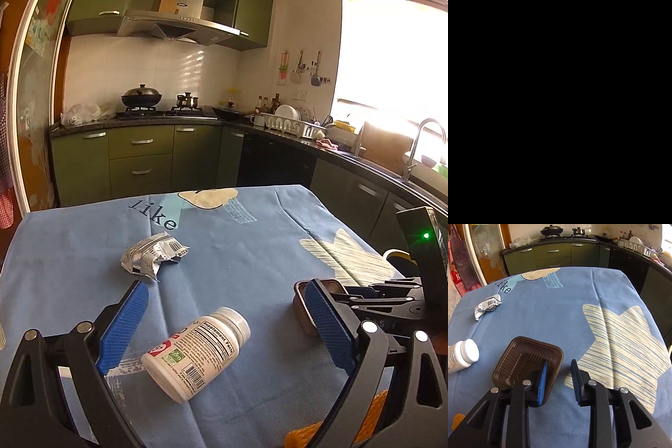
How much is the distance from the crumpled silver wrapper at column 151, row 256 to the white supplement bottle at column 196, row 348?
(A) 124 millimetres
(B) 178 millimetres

A

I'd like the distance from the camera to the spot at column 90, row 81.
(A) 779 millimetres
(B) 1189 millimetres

B

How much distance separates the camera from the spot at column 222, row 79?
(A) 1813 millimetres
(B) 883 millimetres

A

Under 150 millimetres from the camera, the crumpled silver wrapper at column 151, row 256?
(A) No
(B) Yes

A

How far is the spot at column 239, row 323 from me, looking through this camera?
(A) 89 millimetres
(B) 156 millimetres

B

